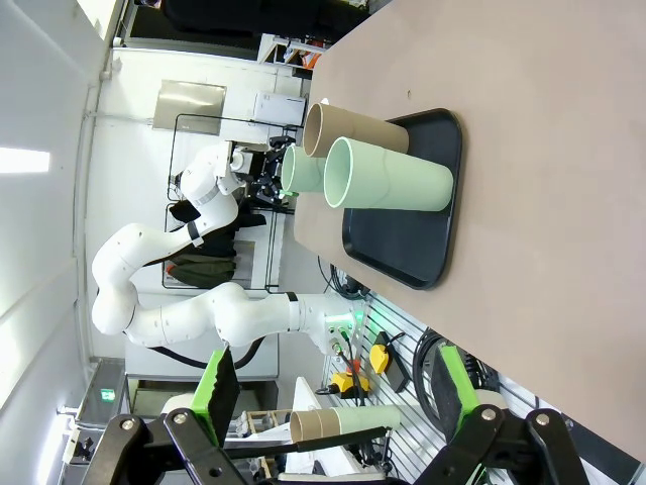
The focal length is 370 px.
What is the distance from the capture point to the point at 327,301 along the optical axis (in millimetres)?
1015

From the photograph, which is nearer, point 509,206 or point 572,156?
point 572,156

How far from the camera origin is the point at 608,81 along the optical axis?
24.7 cm

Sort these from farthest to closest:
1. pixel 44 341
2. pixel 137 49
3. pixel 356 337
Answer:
pixel 137 49 → pixel 44 341 → pixel 356 337

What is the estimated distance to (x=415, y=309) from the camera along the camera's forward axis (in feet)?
1.782

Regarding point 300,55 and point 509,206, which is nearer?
point 509,206

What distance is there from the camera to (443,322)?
0.480 m

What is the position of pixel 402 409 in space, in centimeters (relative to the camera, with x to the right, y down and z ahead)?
(17.2, 36.7, 78.8)

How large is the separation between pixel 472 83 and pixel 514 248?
9.06 inches

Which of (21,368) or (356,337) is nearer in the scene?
(356,337)

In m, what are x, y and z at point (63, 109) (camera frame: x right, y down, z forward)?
(-2.448, -1.311, 2.579)

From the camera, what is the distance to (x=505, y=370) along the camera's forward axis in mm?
368

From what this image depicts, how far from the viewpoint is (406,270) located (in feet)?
1.884

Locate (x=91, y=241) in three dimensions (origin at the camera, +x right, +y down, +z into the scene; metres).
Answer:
(-2.737, -0.112, 3.636)

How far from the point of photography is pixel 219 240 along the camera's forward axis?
12.640 ft

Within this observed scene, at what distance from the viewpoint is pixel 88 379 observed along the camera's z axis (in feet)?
11.877

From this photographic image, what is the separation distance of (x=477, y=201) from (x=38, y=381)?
346.3 cm

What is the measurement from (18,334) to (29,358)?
28.2 cm

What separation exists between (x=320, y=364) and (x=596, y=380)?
9.816ft

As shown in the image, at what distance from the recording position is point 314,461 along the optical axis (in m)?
1.088

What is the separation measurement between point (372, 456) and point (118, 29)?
15.969 ft

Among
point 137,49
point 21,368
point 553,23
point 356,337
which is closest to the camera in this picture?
point 553,23

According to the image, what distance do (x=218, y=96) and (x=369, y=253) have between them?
3882 mm
